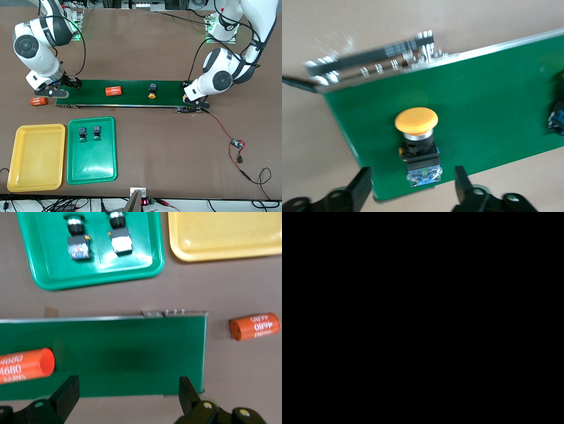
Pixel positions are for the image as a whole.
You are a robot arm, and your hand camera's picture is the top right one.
Query: In the image from the wrist camera, what shift lines the gripper up on the belt at <489, 106>? Give it in inches.
Result: Aiming the tool tip at the belt at <489, 106> without moving forward requires 3.2 inches right and 2.4 inches up.
Query: How much reach is still needed along the approach axis to get level with the belt at <489, 106>? Give it in inches.
Result: The approach depth from the fingertips to the belt at <489, 106> is about 1.0 inches.
